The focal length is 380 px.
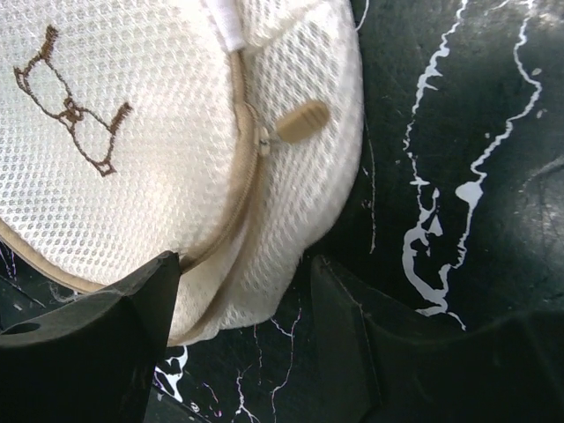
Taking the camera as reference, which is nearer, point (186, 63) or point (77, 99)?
point (186, 63)

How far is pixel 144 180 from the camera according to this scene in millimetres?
147

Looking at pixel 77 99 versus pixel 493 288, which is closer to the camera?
pixel 493 288

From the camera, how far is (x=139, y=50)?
0.423 feet

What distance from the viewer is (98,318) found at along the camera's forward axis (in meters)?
0.078

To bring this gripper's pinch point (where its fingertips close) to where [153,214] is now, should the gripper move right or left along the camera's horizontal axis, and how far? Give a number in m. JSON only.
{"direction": "left", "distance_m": 0.035}

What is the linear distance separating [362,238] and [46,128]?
0.140 meters

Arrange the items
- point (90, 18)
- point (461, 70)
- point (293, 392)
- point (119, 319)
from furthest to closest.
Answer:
point (293, 392) → point (90, 18) → point (461, 70) → point (119, 319)

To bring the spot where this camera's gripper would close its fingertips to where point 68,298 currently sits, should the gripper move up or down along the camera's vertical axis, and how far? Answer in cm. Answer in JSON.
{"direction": "down", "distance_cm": 4.3}

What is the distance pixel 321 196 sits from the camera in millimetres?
133

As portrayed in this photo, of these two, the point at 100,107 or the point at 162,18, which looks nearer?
the point at 162,18

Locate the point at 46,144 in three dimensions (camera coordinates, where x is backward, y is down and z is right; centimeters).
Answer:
(-16.2, -3.0, -10.4)

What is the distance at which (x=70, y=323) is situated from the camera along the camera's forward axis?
0.075 m

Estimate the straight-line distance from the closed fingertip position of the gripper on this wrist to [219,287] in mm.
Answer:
16

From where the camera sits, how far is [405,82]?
12.0cm

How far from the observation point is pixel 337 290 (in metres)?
0.102

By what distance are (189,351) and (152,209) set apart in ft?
0.337

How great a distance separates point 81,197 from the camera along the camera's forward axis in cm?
16.2

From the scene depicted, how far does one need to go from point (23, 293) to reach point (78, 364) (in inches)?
11.88

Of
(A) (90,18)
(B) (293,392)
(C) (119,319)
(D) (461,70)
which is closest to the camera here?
(C) (119,319)

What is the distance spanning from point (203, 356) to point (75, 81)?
0.151 metres

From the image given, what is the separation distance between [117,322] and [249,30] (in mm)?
95

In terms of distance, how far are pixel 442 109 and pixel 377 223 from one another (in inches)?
1.69

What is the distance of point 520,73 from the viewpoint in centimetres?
10.6

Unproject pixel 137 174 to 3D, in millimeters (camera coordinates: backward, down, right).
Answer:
(-147, -14, -57)

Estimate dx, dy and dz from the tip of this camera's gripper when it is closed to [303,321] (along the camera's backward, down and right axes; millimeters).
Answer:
(-19, 29, 25)

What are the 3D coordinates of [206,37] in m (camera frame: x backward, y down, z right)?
(-0.121, -0.055, -0.024)
